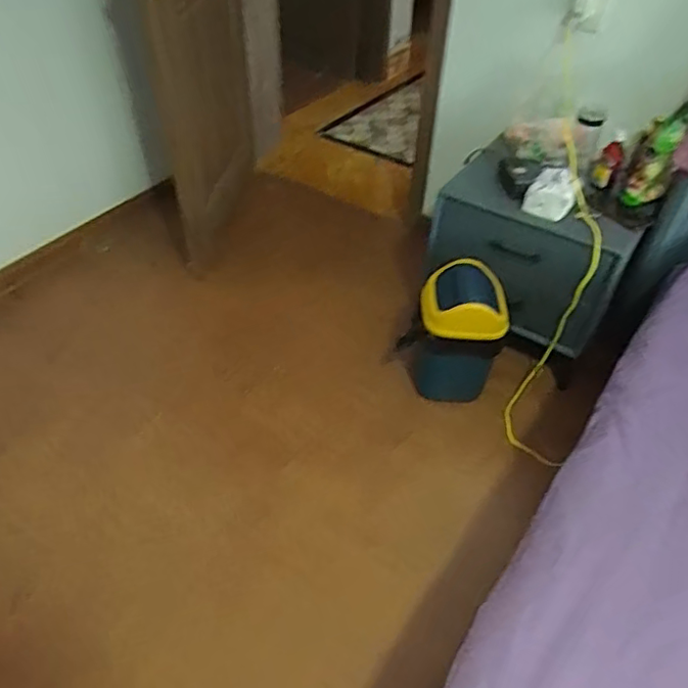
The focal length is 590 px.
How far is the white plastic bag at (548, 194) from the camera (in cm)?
146.5
